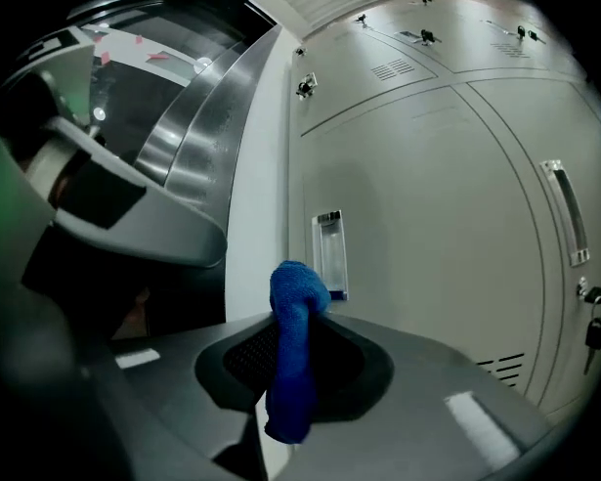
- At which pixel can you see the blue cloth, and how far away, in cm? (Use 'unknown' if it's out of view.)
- column 295, row 330, 8.2 centimeters
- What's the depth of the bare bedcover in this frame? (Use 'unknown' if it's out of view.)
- unknown
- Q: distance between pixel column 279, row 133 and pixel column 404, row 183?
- 30.2 centimeters
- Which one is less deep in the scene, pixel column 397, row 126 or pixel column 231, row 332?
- pixel column 231, row 332
